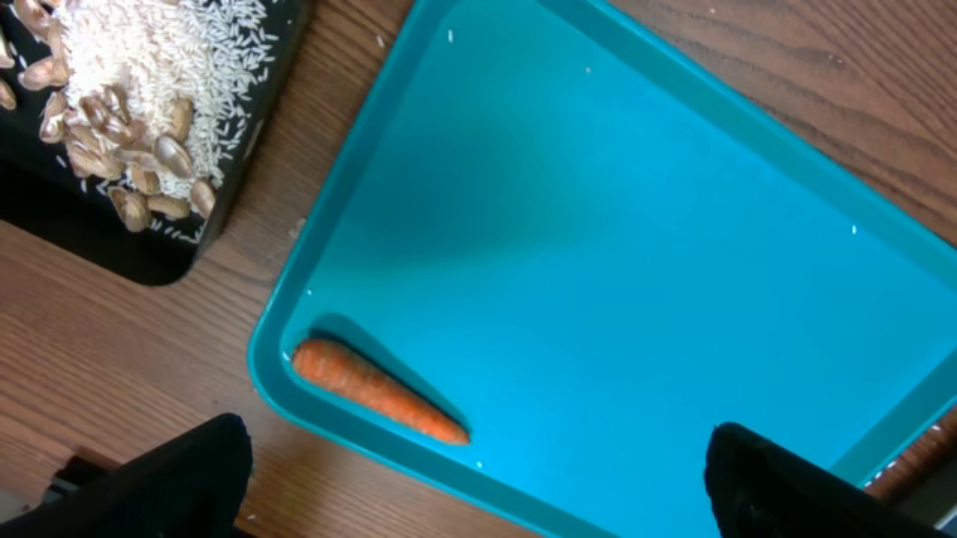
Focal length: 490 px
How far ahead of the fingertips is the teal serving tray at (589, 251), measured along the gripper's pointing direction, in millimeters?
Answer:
196 millimeters.
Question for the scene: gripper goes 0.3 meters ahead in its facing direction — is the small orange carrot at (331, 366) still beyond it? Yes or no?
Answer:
No.
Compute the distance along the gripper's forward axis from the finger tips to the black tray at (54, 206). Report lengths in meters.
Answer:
0.183 meters.
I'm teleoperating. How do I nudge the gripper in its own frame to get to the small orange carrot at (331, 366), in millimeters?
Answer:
Left 87 millimeters, down 105 millimeters, forward 160 millimeters.
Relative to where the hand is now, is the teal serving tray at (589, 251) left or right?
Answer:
Right.
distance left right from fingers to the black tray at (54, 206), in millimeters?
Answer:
Left 236 millimeters.
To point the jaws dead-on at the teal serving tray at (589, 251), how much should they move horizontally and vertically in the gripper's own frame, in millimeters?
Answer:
Right 66 millimeters, down 46 millimeters.
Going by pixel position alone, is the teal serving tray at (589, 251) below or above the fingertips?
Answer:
Above.
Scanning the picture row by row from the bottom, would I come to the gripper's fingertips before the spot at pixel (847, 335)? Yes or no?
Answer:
Yes.
